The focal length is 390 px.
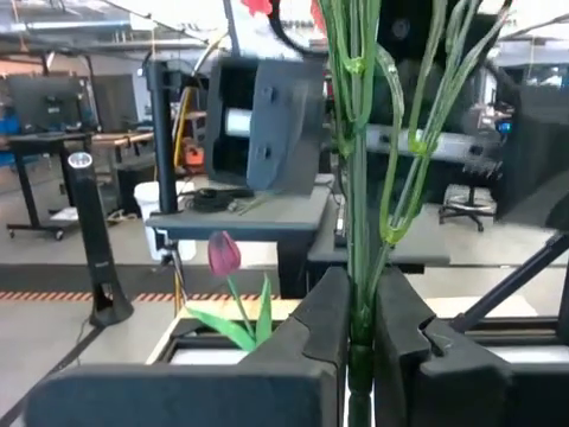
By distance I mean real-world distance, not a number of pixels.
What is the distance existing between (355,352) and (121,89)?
571.8cm

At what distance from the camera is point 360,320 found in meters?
0.091

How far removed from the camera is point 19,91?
147.21 inches

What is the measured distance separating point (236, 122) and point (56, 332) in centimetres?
270.7

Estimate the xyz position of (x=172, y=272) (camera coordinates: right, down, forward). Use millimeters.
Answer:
(-889, 472, 3156)

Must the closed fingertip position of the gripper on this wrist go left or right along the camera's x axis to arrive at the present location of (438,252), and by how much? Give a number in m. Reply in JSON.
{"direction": "right", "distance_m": 0.366}

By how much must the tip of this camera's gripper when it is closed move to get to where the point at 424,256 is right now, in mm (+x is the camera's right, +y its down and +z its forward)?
(325, 86, 804)

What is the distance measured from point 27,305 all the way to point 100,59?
144.58 inches

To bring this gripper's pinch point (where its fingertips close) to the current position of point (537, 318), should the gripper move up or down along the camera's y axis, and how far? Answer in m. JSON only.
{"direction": "down", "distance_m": 0.187}

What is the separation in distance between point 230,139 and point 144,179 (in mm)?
4670

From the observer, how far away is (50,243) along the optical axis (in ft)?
12.632

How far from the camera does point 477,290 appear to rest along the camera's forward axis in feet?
8.577

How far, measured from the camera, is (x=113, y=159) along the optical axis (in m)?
4.896

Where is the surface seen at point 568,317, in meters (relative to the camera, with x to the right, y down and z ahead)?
(0.510, 0.186, 0.641)

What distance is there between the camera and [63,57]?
17.017 ft

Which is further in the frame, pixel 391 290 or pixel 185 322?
pixel 185 322

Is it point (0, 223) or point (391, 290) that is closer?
point (391, 290)

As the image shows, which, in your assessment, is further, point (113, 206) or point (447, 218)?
point (113, 206)

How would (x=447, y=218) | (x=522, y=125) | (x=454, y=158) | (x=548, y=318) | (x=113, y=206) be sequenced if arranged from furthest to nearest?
(x=113, y=206), (x=447, y=218), (x=548, y=318), (x=454, y=158), (x=522, y=125)

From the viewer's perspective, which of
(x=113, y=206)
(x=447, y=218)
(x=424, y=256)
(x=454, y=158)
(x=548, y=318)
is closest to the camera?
(x=454, y=158)

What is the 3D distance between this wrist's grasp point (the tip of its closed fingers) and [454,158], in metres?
0.094

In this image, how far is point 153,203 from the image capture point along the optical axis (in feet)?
9.836

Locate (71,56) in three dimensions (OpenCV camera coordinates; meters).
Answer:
(-2.731, -2.028, 5.185)

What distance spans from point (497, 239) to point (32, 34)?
5.967m

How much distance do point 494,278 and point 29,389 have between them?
294.6 centimetres

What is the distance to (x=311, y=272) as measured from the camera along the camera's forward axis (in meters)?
0.973

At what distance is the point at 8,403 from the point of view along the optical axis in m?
1.867
